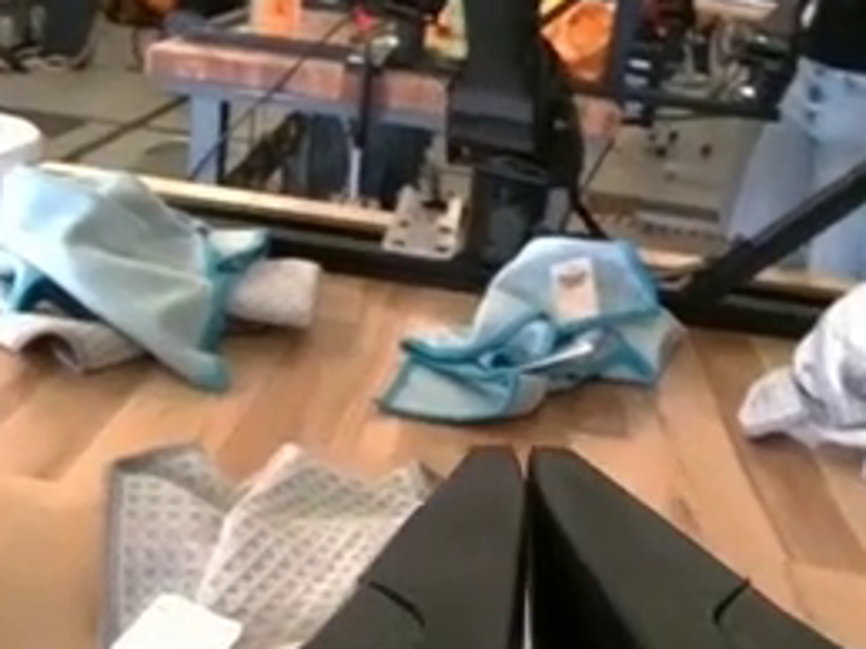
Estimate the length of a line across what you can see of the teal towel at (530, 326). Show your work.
Physical size ~ 15.7 cm
Edge pixels: (403, 355), (657, 298)
Apparent size = sqrt((657 - 403)**2 + (355 - 298)**2) = 260 px
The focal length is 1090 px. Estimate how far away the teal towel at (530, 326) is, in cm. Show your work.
Distance = focal length * physical size / apparent size = 1090 * 15.7 / 260 = 65.8 cm
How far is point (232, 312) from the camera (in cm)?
63.3
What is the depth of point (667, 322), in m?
0.673
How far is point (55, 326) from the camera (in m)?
0.557
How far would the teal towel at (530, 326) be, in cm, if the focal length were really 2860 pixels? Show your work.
Distance = focal length * physical size / apparent size = 2860 * 15.7 / 260 = 172.7 cm
